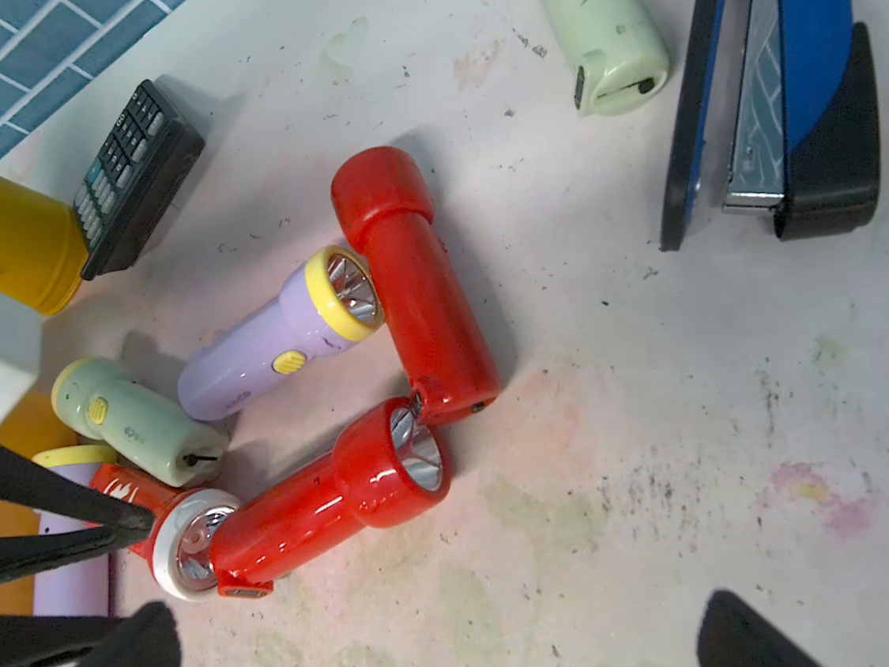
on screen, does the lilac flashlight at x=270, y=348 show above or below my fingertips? The lilac flashlight at x=270, y=348 appears above the fingertips in the photo.
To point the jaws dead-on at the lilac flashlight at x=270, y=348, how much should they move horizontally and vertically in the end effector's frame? It's 7.9 centimeters left and 4.6 centimeters down.
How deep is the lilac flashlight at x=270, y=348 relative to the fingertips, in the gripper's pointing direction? Around 17.0 centimeters to go.
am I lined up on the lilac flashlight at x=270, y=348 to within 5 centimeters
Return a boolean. False
